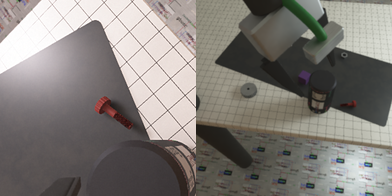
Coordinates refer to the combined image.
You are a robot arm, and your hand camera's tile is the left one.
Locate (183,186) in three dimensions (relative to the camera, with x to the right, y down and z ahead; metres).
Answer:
(0.049, 0.051, 0.154)

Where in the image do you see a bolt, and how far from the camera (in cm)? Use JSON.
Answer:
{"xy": [113, 113], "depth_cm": 29.3}

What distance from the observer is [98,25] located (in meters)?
0.33

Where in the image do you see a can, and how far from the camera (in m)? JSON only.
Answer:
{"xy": [142, 190], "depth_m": 0.162}

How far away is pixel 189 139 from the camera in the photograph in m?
0.27

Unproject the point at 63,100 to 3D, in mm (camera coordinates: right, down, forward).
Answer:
(-38, 3, 336)

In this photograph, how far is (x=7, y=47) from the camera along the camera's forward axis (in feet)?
1.25

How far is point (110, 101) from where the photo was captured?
305 millimetres

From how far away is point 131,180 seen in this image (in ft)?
0.54

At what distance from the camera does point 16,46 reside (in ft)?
1.23

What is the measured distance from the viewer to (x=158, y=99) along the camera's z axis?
0.950 ft

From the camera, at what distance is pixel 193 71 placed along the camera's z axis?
27.8 centimetres
